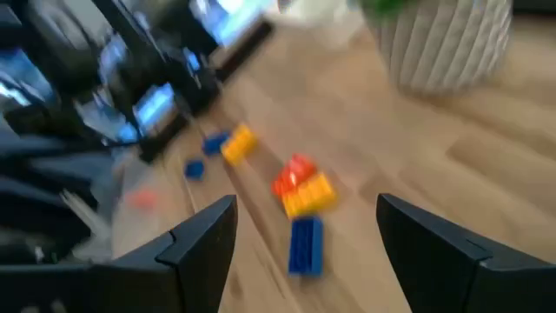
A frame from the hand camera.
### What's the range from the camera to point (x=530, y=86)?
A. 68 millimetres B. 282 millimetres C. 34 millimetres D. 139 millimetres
B

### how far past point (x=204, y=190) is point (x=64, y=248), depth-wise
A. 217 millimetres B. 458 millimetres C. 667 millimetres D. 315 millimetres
A

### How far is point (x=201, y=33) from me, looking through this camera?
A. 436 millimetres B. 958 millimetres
B

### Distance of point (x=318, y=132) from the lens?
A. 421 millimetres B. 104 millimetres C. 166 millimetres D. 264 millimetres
A

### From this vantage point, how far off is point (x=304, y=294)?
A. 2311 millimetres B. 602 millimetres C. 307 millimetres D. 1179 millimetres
C

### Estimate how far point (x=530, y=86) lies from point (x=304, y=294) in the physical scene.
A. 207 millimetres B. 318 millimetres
B

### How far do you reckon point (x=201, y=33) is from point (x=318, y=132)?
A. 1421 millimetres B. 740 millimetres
B

